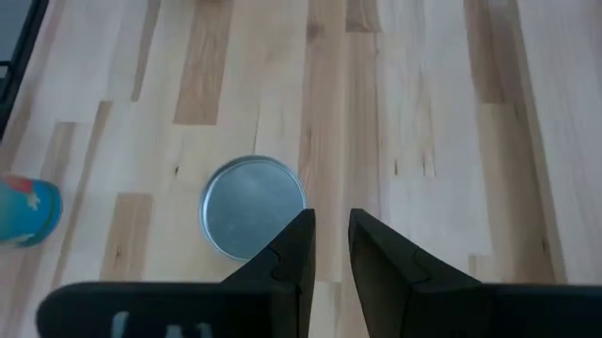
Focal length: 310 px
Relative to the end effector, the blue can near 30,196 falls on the left.
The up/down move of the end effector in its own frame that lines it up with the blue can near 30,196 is 5.8 cm down.
